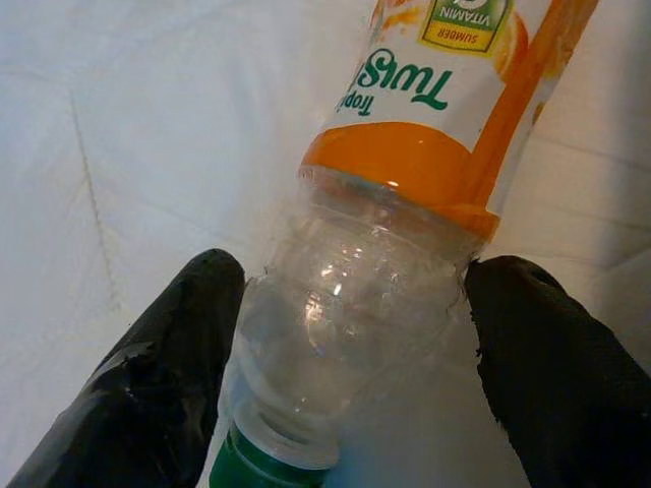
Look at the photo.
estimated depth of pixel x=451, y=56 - 9 cm.
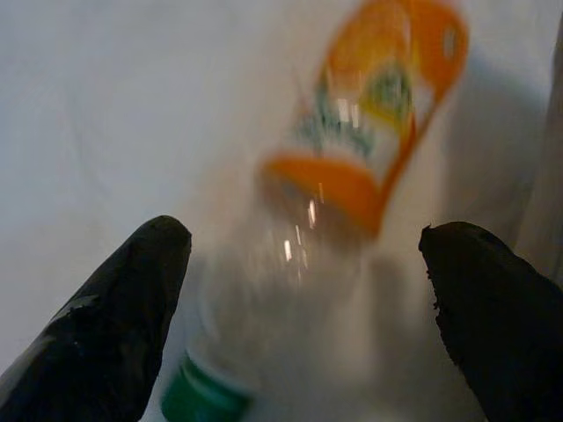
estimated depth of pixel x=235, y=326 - 14 cm.
